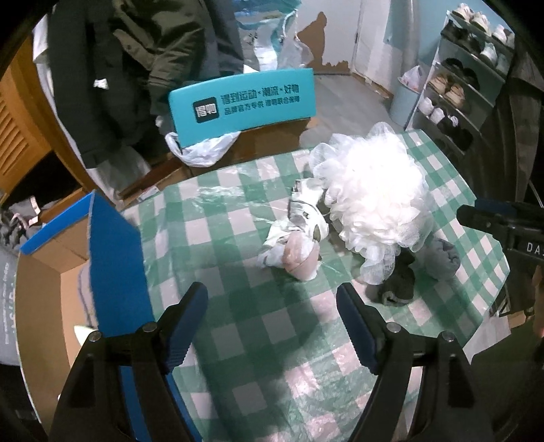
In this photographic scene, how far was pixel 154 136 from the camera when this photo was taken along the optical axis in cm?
63.1

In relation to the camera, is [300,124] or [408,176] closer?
[408,176]

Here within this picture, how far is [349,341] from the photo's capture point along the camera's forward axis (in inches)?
7.96

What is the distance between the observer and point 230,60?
341mm

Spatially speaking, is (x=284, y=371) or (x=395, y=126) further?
(x=395, y=126)

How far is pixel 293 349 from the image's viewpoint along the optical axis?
198 mm

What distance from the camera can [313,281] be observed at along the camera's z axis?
240 millimetres

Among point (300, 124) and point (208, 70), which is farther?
point (300, 124)

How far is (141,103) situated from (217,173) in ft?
1.114

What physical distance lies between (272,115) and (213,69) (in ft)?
0.597

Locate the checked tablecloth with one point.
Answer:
(238, 306)

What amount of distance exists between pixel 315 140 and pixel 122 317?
3.116 ft

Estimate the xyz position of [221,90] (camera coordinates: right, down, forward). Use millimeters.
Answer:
(-102, -288, 356)

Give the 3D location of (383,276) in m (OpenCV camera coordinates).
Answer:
(0.129, 0.054, 0.210)

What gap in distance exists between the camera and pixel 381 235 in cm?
19.5

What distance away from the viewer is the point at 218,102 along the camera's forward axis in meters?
0.370

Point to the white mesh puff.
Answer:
[374, 201]

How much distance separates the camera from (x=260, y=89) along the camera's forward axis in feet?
1.254

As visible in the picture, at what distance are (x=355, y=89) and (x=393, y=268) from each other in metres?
1.552
